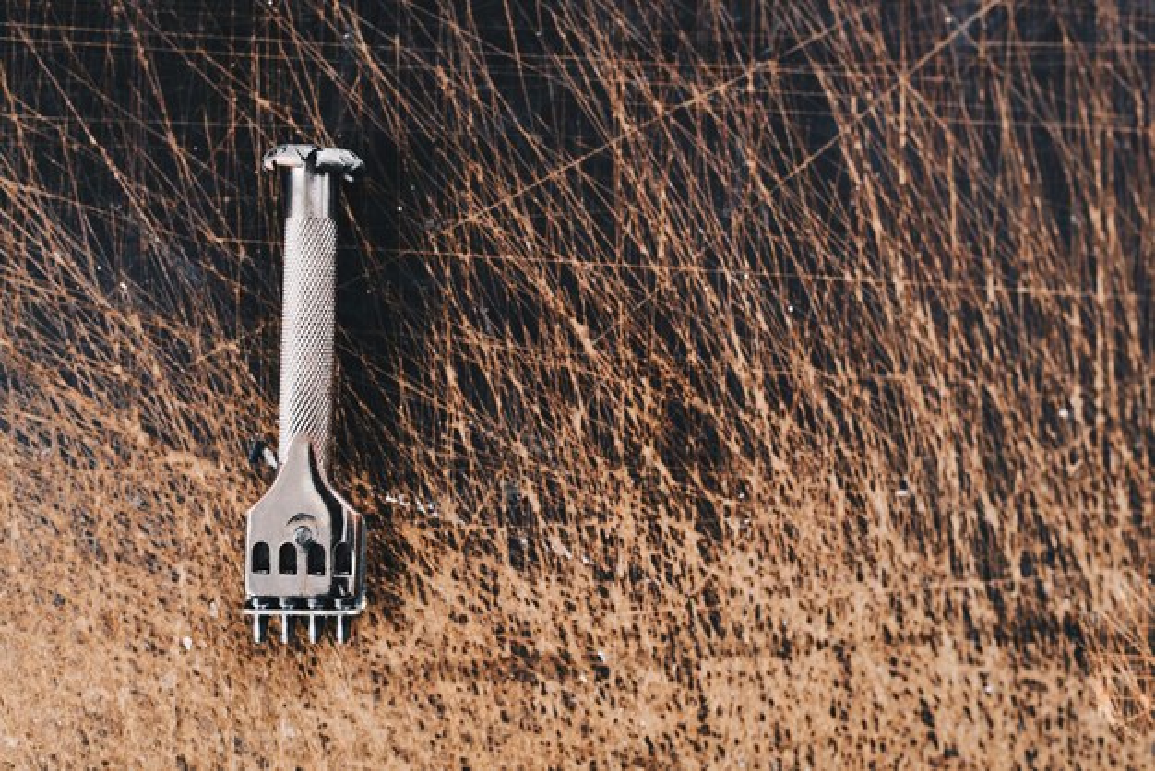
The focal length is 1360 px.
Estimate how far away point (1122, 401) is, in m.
0.333
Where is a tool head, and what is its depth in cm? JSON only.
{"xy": [303, 550], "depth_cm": 30.9}
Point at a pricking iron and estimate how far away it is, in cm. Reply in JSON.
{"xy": [303, 491], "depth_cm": 31.1}
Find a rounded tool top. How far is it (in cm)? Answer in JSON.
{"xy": [314, 159], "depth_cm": 31.3}
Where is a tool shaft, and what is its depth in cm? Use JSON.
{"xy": [309, 314], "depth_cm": 31.1}
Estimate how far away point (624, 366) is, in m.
0.330
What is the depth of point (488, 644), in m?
0.325
